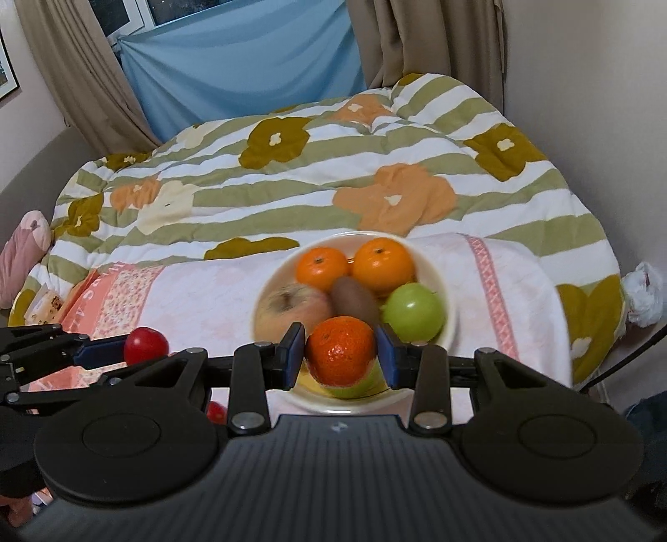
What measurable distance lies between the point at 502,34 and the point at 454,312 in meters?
1.276

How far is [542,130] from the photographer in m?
0.916

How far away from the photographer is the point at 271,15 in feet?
3.434

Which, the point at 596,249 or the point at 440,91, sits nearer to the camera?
the point at 596,249

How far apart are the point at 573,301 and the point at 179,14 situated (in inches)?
70.01

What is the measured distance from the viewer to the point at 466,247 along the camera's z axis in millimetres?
348

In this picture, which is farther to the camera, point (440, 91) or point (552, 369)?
point (440, 91)

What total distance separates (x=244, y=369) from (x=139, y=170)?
1401mm

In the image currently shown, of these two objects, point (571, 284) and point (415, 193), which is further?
point (415, 193)

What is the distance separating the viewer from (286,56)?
3.942ft

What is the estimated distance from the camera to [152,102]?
1.286 meters

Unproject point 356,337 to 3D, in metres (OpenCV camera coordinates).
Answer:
(0.008, 0.034, 0.129)

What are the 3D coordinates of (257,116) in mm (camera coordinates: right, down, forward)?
(-298, -527, 1042)

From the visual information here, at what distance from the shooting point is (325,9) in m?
1.037

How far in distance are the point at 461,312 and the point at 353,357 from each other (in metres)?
0.208

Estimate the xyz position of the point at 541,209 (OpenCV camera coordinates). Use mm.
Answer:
(419, -101, 537)

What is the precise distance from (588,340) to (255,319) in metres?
0.573

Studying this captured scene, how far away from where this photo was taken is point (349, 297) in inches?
10.66

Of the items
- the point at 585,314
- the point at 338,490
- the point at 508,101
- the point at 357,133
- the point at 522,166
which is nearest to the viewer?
the point at 338,490

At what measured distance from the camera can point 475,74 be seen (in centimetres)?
110.0

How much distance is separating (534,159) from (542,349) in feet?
1.951

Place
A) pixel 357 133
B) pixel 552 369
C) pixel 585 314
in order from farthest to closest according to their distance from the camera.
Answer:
1. pixel 357 133
2. pixel 585 314
3. pixel 552 369

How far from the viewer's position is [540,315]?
25.9 cm
